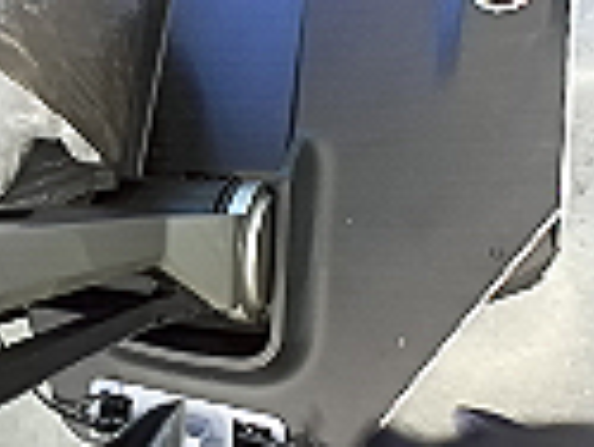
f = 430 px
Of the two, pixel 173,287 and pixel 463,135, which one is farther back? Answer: Pixel 463,135 is more distant.
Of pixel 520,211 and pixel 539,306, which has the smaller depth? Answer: The closer one is pixel 520,211.
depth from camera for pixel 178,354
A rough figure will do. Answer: About 40 cm from the camera.
